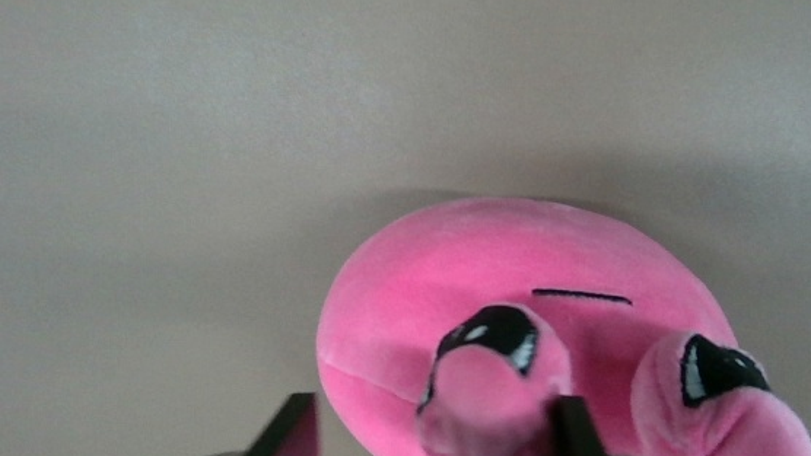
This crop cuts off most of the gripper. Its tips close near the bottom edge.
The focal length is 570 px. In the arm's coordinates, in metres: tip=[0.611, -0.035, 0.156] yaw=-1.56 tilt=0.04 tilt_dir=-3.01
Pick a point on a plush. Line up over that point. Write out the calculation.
Plush: at (482, 295)
Going straight down, the gripper lands at: (435, 439)
Offset right in the picture ~ 0.014 m
Offset up in the picture ~ 0.032 m
Picture right, in the arm's axes = (cos(yaw), sin(yaw)) = (cos(-1.56), sin(-1.56)) = (0.011, -1.000)
Picture up, in the arm's axes = (-sin(yaw), cos(yaw)) = (1.000, 0.011)
Move = offset right * picture right + offset up * picture up = 0.014 * (0.011, -1.000) + 0.032 * (1.000, 0.011) = (0.032, -0.014) m
New position = tip + move = (0.611, -0.035) + (0.032, -0.014) = (0.643, -0.049) m
Distance to move = sqrt(0.032**2 + (-0.014)**2) = 0.035 m
Lined up to begin with (within 0.02 m)? 0.035 >= 0.02, so no
